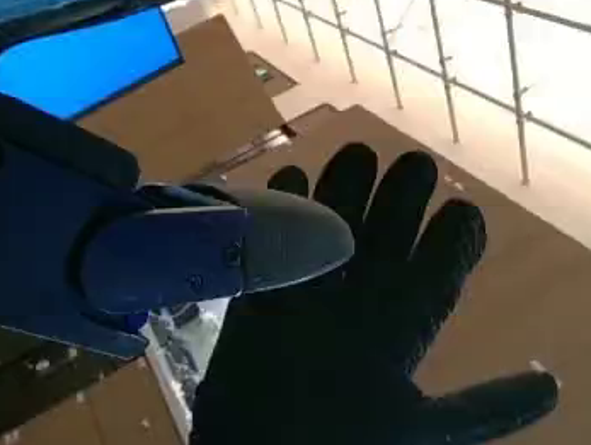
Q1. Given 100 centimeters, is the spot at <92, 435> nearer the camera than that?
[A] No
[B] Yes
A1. A

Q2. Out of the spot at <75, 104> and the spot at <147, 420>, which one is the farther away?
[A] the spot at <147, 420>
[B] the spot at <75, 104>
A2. A

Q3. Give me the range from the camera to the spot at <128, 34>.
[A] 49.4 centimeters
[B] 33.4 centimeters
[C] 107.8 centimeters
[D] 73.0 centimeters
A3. C

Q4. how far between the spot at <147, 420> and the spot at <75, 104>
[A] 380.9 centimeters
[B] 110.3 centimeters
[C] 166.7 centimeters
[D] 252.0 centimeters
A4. C

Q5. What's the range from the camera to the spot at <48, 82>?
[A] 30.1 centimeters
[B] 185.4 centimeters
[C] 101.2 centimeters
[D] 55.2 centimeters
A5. C

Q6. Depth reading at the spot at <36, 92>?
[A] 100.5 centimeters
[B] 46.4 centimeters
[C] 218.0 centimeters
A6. A

